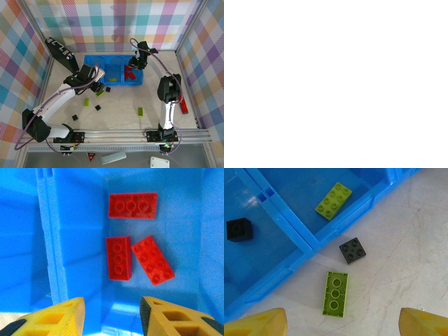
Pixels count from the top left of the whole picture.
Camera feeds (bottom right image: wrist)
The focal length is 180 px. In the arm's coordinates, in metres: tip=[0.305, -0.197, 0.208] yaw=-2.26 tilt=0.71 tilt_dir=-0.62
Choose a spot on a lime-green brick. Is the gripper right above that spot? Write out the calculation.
Lime-green brick: at (335, 294)
Going straight down, the gripper lands at: (349, 303)
Gap right in the picture ≈ -0.019 m
Gap up in the picture ≈ 0.015 m
Picture right, in the arm's axes = (cos(yaw), sin(yaw)) = (cos(-2.26), sin(-2.26)) = (-0.636, -0.772)
Picture up, in the arm's axes = (-sin(yaw), cos(yaw)) = (0.772, -0.636)
Move = gap right × picture right + gap up × picture up = -0.019 × (-0.636, -0.772) + 0.015 × (0.772, -0.636) = (0.024, 0.005) m
Target = tip + move = (0.305, -0.197) + (0.024, 0.005) = (0.329, -0.192) m
Length of the move = √(0.024² + 0.005²) = 0.025 m
Lined up (within 0.02 m)? 0.025 ≥ 0.02, so no
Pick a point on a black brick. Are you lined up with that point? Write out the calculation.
Black brick: at (352, 251)
Going straight down, the gripper lands at: (349, 303)
Gap right in the picture ≈ 0.008 m
Gap up in the picture ≈ 0.079 m
Picture right, in the arm's axes = (cos(yaw), sin(yaw)) = (cos(-2.26), sin(-2.26)) = (-0.636, -0.772)
Picture up, in the arm's axes = (-sin(yaw), cos(yaw)) = (0.772, -0.636)
Move = gap right × picture right + gap up × picture up = 0.008 × (-0.636, -0.772) + 0.079 × (0.772, -0.636) = (0.056, -0.056) m
Target = tip + move = (0.305, -0.197) + (0.056, -0.056) = (0.361, -0.253) m
Length of the move = √(0.056² + (-0.056)²) = 0.079 m
Lined up (within 0.02 m)? 0.079 ≥ 0.02, so no
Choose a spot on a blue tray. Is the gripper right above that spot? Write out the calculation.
Blue tray: at (312, 243)
Going straight down, the gripper lands at: (349, 303)
Gap right in the picture ≈ -0.044 m
Gap up in the picture ≈ 0.079 m
Picture right, in the arm's axes = (cos(yaw), sin(yaw)) = (cos(-2.26), sin(-2.26)) = (-0.636, -0.772)
Picture up, in the arm's axes = (-sin(yaw), cos(yaw)) = (0.772, -0.636)
Move = gap right × picture right + gap up × picture up = -0.044 × (-0.636, -0.772) + 0.079 × (0.772, -0.636) = (0.089, -0.016) m
Target = tip + move = (0.305, -0.197) + (0.089, -0.016) = (0.394, -0.213) m
Length of the move = √(0.089² + (-0.016)²) = 0.090 m
Lined up (within 0.02 m)? 0.090 ≥ 0.02, so no
